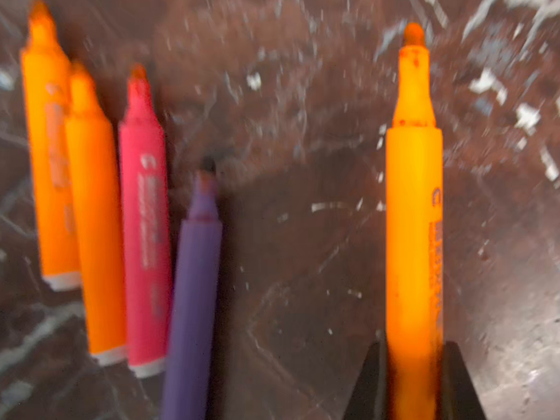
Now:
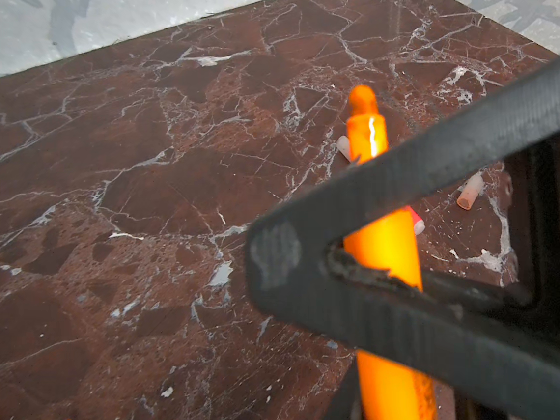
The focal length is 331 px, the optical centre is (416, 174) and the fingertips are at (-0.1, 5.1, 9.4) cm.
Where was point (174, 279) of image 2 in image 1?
out of view
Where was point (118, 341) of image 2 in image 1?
out of view
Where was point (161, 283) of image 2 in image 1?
out of view
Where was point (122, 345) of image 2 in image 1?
out of view
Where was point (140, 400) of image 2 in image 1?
[223, 78]
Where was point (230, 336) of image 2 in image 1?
[338, 37]
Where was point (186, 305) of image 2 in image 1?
out of view
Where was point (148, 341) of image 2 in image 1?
[232, 2]
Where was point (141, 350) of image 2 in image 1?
[223, 12]
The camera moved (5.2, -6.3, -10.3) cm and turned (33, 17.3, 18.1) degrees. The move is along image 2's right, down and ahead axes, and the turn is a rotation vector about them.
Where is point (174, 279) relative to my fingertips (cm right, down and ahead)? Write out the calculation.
Match in image 1: out of view, so can't triangulate
Depth by eye ~ 26.3 cm
Right of the camera ~ -19.3 cm
Down from the camera ~ 7.8 cm
Offset = (right, down, depth) - fingertips = (-19.3, 7.8, 26.3) - (-0.1, 5.1, 9.4) = (-19.2, 2.7, 16.9) cm
Between the fingers? no
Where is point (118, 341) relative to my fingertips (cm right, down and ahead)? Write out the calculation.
Match in image 1: out of view, so can't triangulate
Depth by eye ~ 23.3 cm
Right of the camera ~ -21.0 cm
Down from the camera ~ 11.0 cm
Offset = (right, down, depth) - fingertips = (-21.0, 11.0, 23.3) - (-0.1, 5.1, 9.4) = (-20.9, 5.9, 13.9) cm
Between the fingers? no
